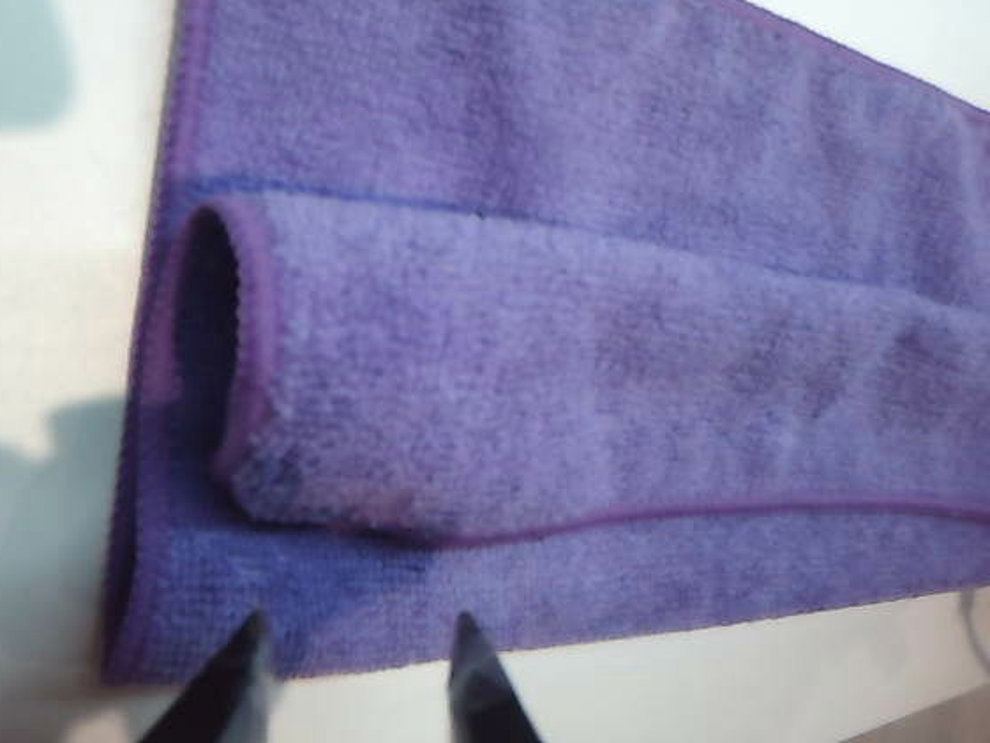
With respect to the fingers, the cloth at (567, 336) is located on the right.
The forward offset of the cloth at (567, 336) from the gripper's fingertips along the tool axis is 6.1 centimetres.
